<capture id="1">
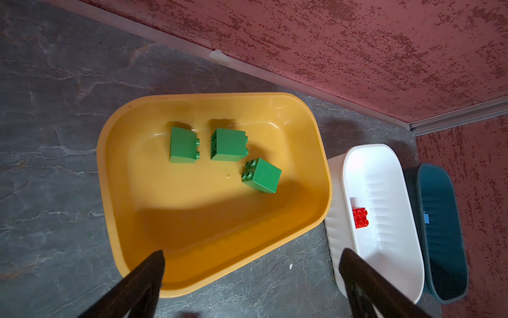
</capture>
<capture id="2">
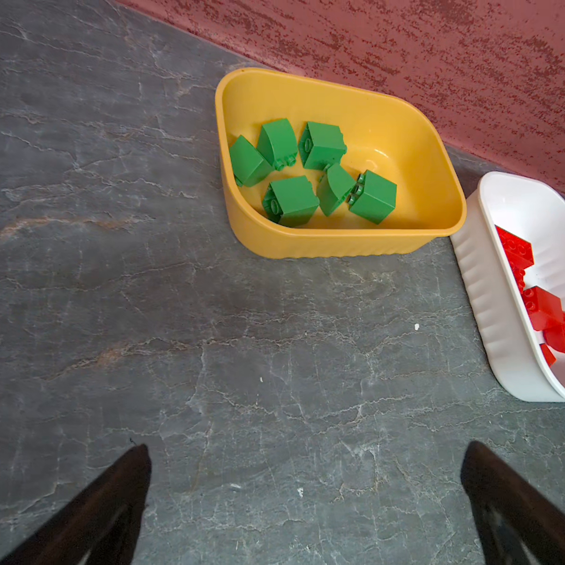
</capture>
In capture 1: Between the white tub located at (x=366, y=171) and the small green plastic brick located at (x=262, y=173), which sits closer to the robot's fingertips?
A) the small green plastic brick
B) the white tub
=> A)
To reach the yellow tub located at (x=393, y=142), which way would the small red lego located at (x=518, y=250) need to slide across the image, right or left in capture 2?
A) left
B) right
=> A)
